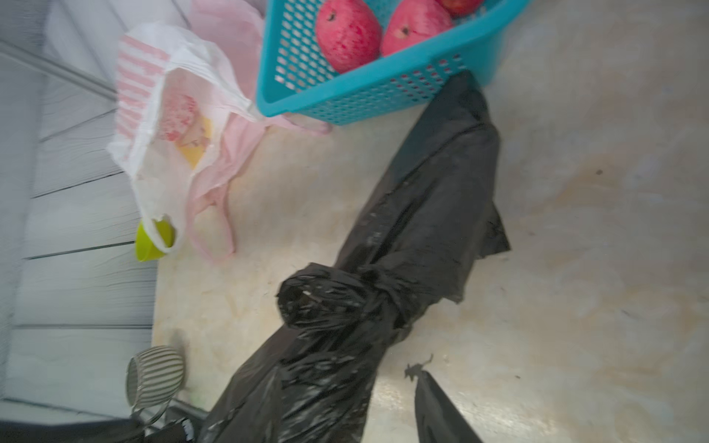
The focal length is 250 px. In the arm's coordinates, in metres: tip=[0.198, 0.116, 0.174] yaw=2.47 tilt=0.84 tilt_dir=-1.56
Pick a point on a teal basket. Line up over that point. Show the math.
Teal basket: at (414, 80)
Spot straight below the gripper: (454, 317)
Error right in the picture ≈ -0.006 m
Error up in the picture ≈ 0.186 m
Picture right, in the arm's axes = (cos(yaw), sin(yaw)) = (cos(2.47), sin(2.47)) = (-0.783, 0.622)
Picture up, in the arm's axes = (-sin(yaw), cos(yaw)) = (-0.622, -0.783)
Move = error right × picture right + error up × picture up = -0.006 × (-0.783, 0.622) + 0.186 × (-0.622, -0.783) = (-0.111, -0.149) m
Goal = tip + move = (0.198, 0.116) + (-0.111, -0.149) = (0.087, -0.033) m
Length of the move = √((-0.111)² + (-0.149)²) = 0.186 m
Already lined up (within 0.02 m)? 0.186 ≥ 0.02, so no
